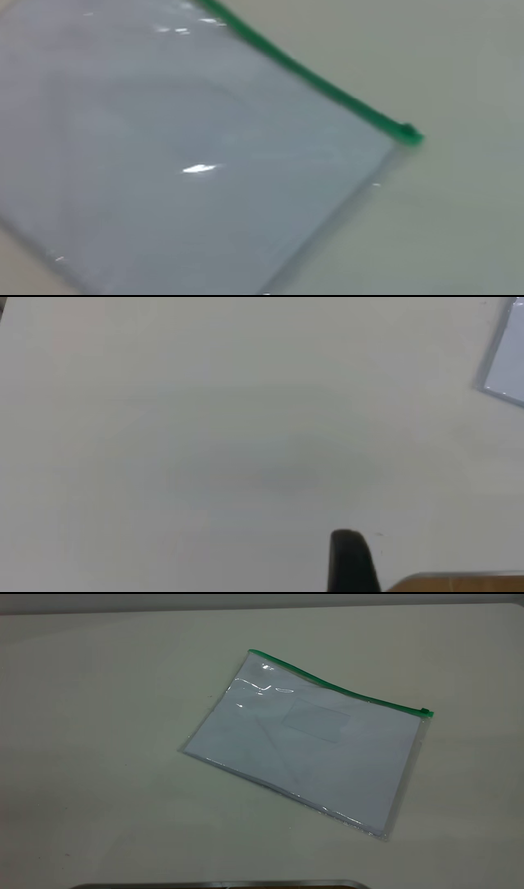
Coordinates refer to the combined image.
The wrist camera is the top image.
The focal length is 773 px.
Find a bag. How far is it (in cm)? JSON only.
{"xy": [178, 150], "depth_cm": 54.2}
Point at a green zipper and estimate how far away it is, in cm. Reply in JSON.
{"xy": [254, 35], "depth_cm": 59.7}
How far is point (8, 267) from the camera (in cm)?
49.4
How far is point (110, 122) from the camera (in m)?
0.55
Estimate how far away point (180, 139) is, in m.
0.55
